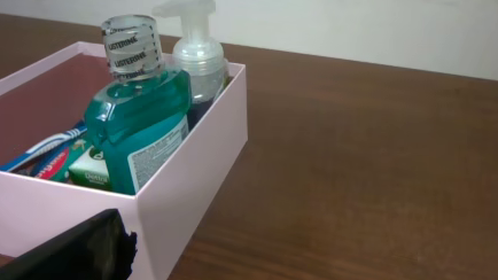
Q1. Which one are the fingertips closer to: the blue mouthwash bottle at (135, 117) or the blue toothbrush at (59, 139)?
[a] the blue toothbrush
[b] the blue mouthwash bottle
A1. [b]

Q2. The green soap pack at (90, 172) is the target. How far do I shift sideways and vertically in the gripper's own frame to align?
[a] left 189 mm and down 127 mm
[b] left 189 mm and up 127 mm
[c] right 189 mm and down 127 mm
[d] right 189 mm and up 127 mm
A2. [a]

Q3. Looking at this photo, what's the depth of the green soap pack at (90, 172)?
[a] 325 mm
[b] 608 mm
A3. [a]

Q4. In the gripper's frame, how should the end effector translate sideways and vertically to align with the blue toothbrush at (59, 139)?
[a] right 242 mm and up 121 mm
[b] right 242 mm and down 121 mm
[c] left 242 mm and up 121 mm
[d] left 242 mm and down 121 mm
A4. [d]

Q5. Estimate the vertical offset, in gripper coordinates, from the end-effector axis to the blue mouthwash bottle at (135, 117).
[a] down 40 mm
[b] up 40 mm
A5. [a]

